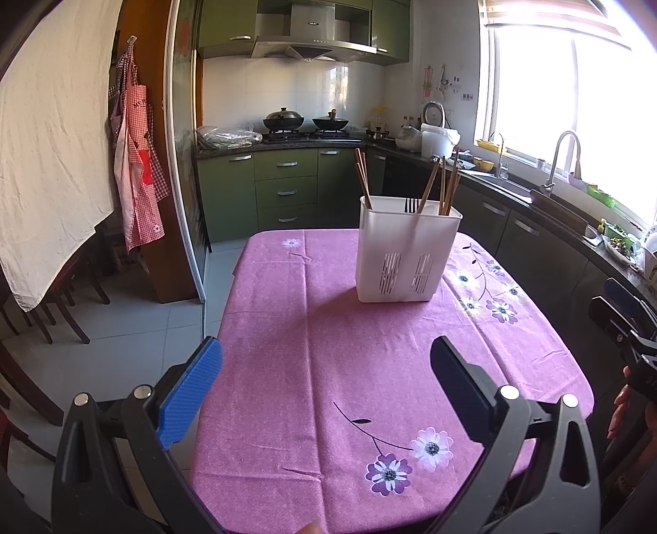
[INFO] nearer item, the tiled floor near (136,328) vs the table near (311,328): the table
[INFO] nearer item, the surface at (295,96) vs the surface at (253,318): the surface at (253,318)
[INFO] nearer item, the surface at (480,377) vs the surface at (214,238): the surface at (480,377)
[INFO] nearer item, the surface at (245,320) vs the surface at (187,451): the surface at (245,320)
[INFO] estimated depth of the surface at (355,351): 32.2 cm
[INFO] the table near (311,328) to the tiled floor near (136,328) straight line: 139.6 cm
